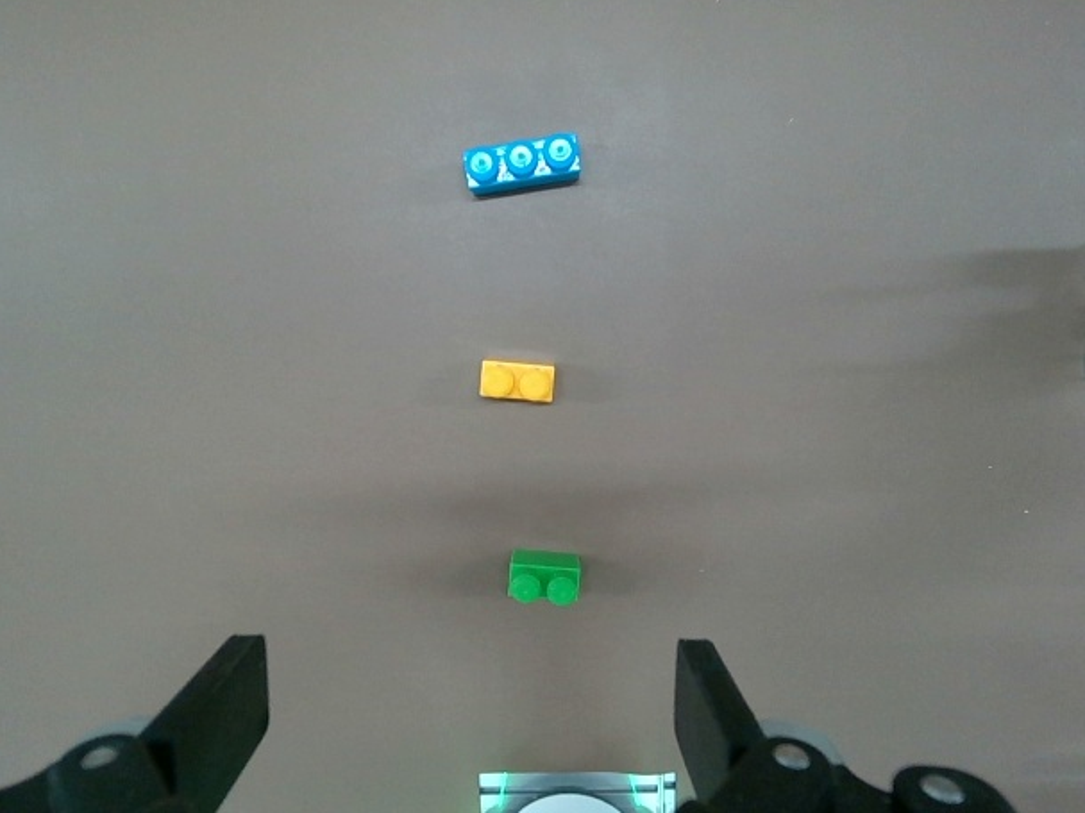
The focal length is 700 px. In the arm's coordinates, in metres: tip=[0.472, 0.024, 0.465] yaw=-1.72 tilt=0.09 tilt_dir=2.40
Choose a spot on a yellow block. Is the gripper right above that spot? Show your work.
Yellow block: at (506, 379)
Where the gripper would land: (533, 380)
Error right in the picture ≈ -0.022 m
Error up in the picture ≈ 0.002 m
Picture right, in the arm's axes = (cos(yaw), sin(yaw)) = (cos(-1.72), sin(-1.72)) = (-0.149, -0.989)
Picture up, in the arm's axes = (-sin(yaw), cos(yaw)) = (0.989, -0.149)
Move = error right × picture right + error up × picture up = -0.022 × (-0.149, -0.989) + 0.002 × (0.989, -0.149) = (0.005, 0.021) m
New position = tip + move = (0.472, 0.024) + (0.005, 0.021) = (0.477, 0.045) m
Distance to move = √(0.005² + 0.021²) = 0.022 m
Lined up (within 0.02 m)? 0.022 ≥ 0.02, so no
